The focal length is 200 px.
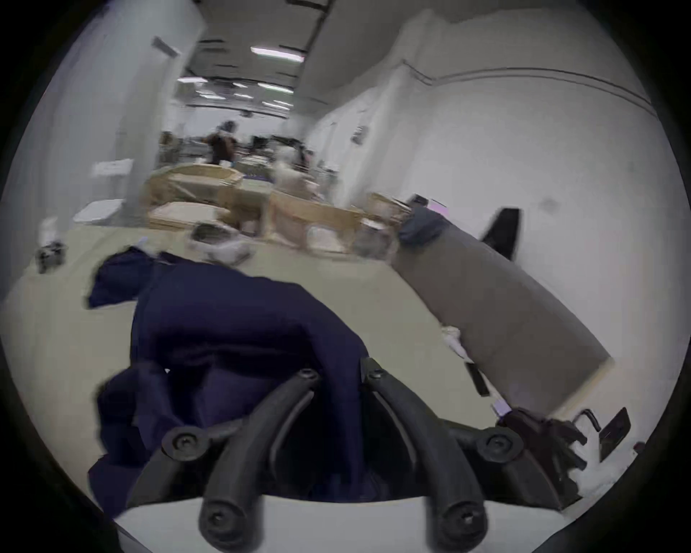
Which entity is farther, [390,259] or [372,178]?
[372,178]

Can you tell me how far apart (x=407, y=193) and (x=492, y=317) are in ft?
8.897

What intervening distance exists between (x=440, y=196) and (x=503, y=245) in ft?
4.809

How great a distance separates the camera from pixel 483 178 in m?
1.724

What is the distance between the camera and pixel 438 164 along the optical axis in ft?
7.568

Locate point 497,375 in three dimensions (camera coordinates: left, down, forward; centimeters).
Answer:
(-52.4, 33.8, 52.6)

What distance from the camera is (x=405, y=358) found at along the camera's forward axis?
583 mm

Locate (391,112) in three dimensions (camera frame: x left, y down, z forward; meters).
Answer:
(-0.809, -2.902, 2.772)

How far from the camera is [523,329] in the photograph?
476 millimetres

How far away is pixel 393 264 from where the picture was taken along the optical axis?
1061 millimetres

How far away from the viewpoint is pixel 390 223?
3.483 feet

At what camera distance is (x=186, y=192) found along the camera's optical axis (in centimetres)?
133.3

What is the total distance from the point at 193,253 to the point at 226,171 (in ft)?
2.673

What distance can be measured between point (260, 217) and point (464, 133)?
2627 mm

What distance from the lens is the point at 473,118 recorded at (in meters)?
1.729

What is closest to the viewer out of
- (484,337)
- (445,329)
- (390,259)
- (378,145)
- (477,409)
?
(477,409)

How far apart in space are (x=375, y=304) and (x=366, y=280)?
0.183m

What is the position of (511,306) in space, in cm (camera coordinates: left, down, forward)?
(-54.5, 9.5, 52.5)

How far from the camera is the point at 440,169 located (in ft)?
7.471

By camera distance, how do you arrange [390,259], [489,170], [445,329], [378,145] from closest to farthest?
[445,329] → [390,259] → [489,170] → [378,145]

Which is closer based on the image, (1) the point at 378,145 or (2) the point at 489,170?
(2) the point at 489,170

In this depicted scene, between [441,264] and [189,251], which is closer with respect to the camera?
[189,251]

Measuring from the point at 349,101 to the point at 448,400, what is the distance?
5512mm
